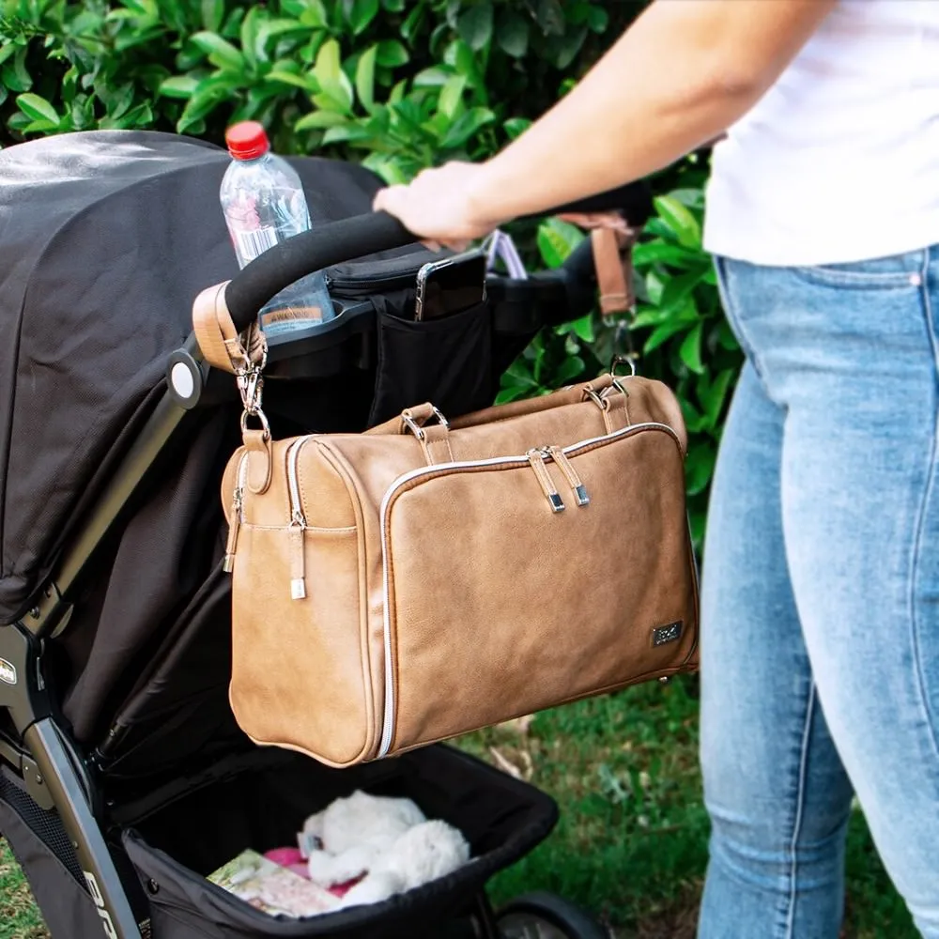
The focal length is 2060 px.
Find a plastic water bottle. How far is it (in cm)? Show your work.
Location: (269, 224)
Opposite edges: (239, 123), (301, 328)
Size in pixels = √((301 − 239)² + (328 − 123)²) = 214 px
Physical size ≈ 19.7 cm
Distance from the camera = focal length × physical size ÷ size in pixels = 2060 × 19.7 ÷ 214 = 189.6 cm
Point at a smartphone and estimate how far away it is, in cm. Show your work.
Location: (451, 284)
Opposite edges: (414, 311), (487, 259)
Size in pixels = √((487 − 414)² + (311 − 259)²) = 90 px
Physical size ≈ 8.1 cm
Distance from the camera = focal length × physical size ÷ size in pixels = 2060 × 8.1 ÷ 90 = 185.4 cm
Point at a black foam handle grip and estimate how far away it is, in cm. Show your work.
Location: (368, 243)
Opposite edges: (229, 284), (646, 191)
Size in pixels = √((646 − 229)² + (284 − 191)²) = 427 px
Physical size ≈ 35.1 cm
Distance from the camera = focal length × physical size ÷ size in pixels = 2060 × 35.1 ÷ 427 = 169.3 cm
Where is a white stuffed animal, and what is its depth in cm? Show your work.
Location: (380, 847)
Opposite edges: (301, 841), (469, 851)
Size in pixels = √((469 − 301)² + (851 − 841)²) = 168 px
Physical size ≈ 18.3 cm
Distance from the camera = focal length × physical size ÷ size in pixels = 2060 × 18.3 ÷ 168 = 224.4 cm
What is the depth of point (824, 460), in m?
1.584
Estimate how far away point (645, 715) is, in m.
3.049
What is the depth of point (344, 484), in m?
1.713
